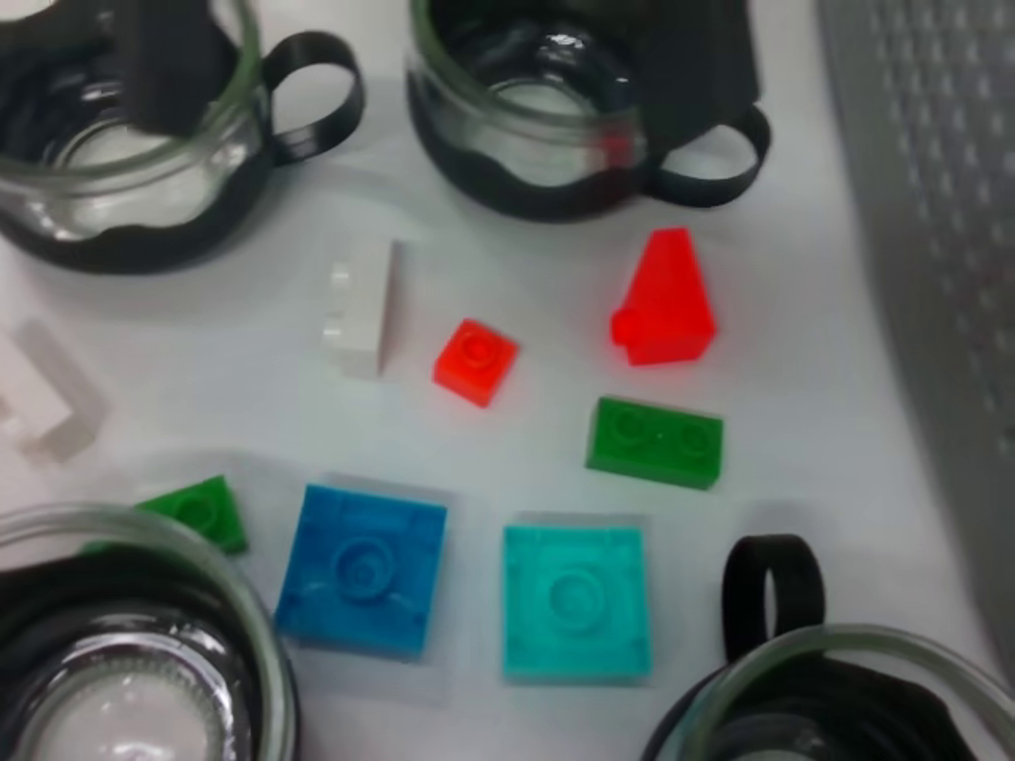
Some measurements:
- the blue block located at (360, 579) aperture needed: 1.3 inches
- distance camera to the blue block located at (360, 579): 8.3 inches
